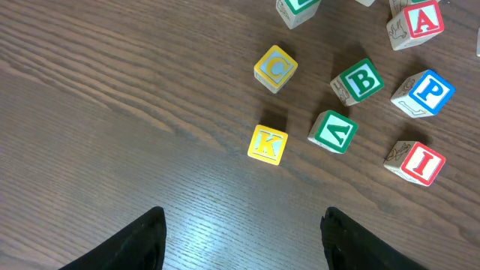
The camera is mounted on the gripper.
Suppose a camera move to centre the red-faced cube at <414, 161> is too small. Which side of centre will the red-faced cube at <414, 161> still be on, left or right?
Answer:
right
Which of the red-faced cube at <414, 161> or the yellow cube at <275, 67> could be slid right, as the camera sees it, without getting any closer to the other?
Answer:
the red-faced cube
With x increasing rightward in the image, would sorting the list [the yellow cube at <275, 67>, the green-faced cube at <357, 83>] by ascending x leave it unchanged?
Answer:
yes
